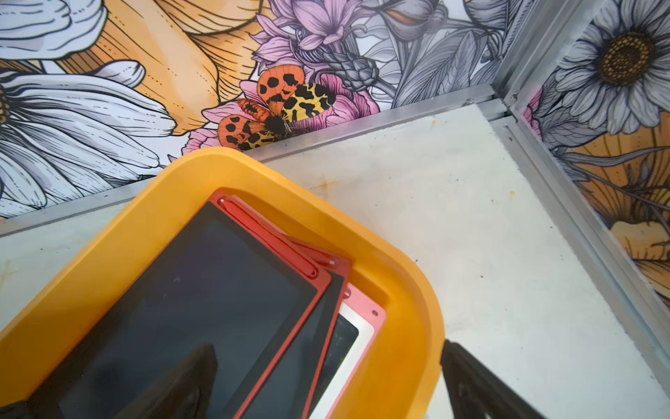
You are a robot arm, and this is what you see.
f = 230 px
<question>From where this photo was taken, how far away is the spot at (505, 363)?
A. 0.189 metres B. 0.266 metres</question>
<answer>A</answer>
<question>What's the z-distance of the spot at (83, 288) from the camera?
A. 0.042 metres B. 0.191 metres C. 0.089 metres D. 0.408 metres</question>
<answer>B</answer>
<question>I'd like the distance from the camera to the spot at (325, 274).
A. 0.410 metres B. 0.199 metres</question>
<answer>B</answer>
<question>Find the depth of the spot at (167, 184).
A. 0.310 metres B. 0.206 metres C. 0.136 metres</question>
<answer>B</answer>
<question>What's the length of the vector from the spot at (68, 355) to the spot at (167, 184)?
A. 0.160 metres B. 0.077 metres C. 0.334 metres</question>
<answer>A</answer>
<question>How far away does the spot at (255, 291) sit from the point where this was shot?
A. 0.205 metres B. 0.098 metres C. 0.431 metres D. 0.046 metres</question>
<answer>A</answer>
